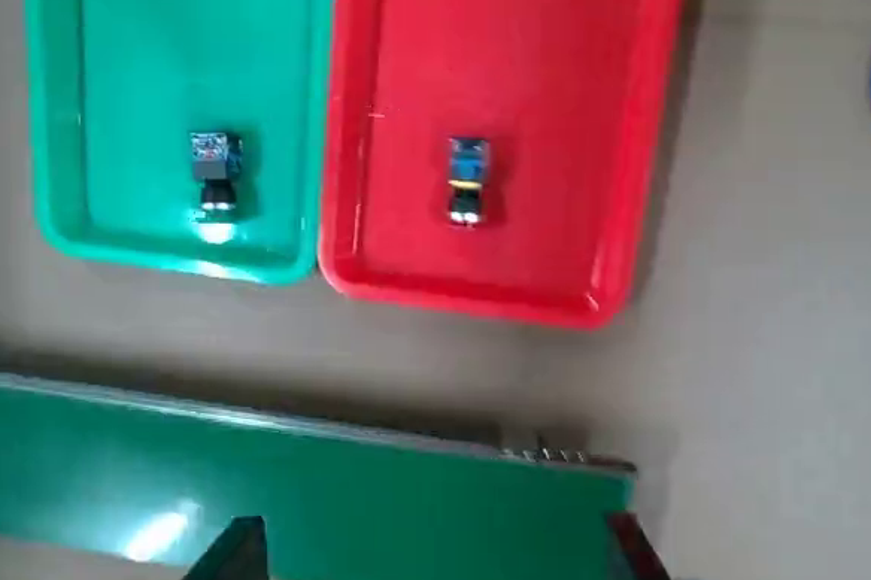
Forward distance along the gripper's axis, fingertips to the red tray near (527, 52) (inches)? Use a full sentence.
Ignoring sideways offset, the red tray near (527, 52) is ahead of the fingertips along the gripper's axis by 13.6 inches.
how far sideways is the red tray near (527, 52) from the tool tip
Give it in inches. Use a full sentence.
Seen from the wrist camera, the red tray near (527, 52) is offset from the fingertips by 2.1 inches right.
Which way, up or down in the wrist camera picture, should the jaws move so they point straight at the red tray near (527, 52)? Use a full sentence.
Pointing the TCP at the red tray near (527, 52) means moving it in the image up.
